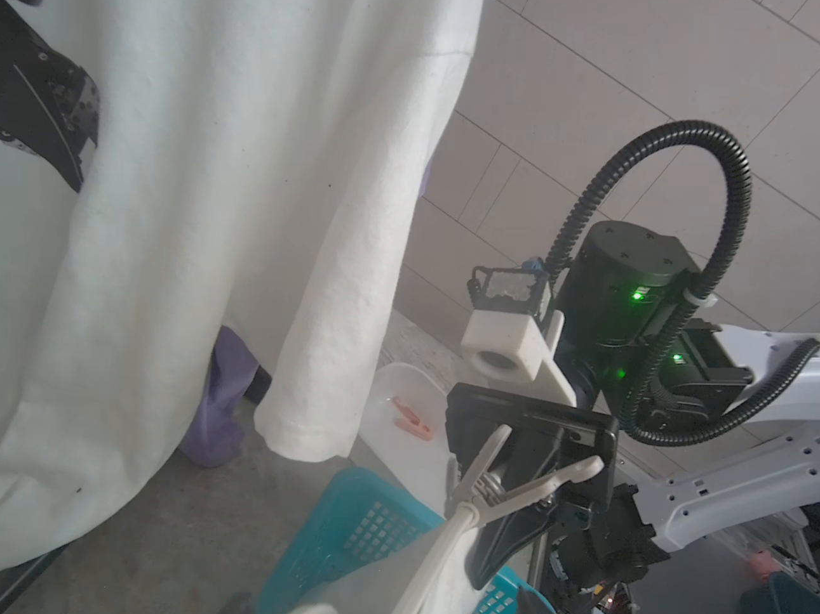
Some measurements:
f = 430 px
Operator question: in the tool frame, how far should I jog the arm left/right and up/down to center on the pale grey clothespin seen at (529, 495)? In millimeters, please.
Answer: right by 70 mm, then down by 62 mm
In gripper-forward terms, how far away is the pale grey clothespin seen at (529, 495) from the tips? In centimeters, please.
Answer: approx. 9.7 cm
